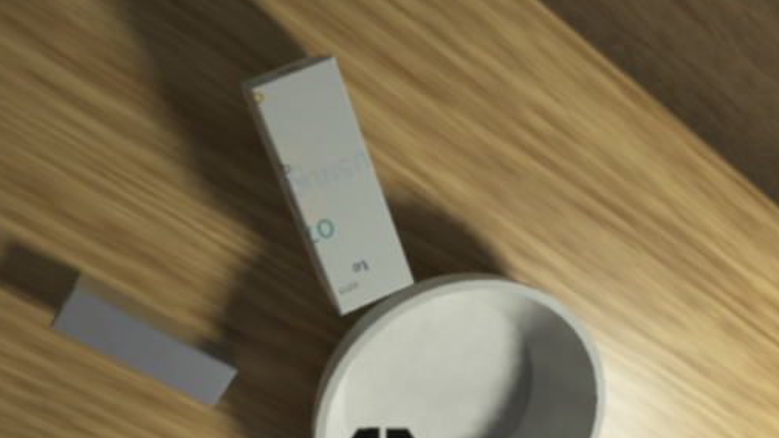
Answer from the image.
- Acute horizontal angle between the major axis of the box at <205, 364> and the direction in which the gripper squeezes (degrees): 36 degrees
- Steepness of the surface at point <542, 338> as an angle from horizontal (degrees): 50 degrees
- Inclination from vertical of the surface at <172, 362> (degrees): 90 degrees
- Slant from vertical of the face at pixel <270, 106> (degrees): 89 degrees
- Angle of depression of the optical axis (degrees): 70 degrees
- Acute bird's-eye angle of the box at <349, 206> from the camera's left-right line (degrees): 71 degrees
